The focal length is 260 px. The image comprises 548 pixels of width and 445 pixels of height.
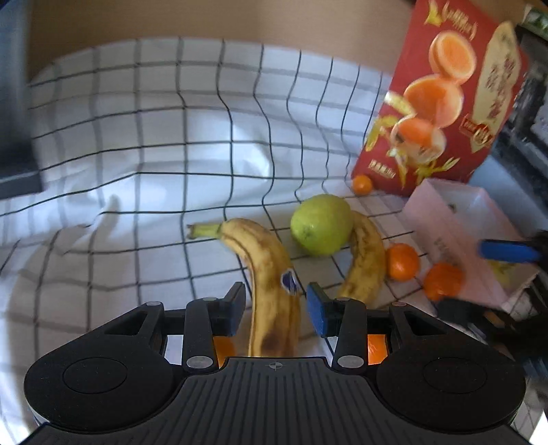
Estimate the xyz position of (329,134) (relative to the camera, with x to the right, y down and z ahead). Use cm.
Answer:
(7.7, -13.0, 33.9)

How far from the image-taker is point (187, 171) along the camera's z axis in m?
0.235

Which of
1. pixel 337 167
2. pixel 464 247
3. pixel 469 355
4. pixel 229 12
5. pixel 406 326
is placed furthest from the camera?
pixel 337 167

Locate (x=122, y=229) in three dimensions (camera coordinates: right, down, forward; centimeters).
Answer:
(-14.1, 0.4, 20.9)

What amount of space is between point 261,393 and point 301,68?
32.3 cm

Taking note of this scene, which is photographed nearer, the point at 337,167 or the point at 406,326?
the point at 406,326

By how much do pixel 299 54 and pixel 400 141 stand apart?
0.175 metres

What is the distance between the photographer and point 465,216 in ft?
1.252

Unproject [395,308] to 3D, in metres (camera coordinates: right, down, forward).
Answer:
(0.046, 0.031, 0.086)

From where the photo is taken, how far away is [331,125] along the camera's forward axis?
345 mm

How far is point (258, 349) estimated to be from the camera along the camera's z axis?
151mm

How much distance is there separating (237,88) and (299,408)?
0.304m

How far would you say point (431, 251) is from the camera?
28.7cm

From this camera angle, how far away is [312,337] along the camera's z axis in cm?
19.3

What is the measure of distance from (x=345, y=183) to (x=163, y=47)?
0.294 metres

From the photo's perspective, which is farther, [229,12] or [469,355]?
[229,12]

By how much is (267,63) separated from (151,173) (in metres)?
0.179

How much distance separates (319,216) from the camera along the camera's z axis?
22.3 centimetres

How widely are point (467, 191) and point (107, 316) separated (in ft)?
1.663

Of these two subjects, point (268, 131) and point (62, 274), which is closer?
point (62, 274)

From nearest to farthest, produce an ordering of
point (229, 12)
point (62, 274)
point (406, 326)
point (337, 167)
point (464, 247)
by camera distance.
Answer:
point (406, 326)
point (62, 274)
point (229, 12)
point (464, 247)
point (337, 167)

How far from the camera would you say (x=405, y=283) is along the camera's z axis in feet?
0.822

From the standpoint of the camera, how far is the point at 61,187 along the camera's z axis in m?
0.188
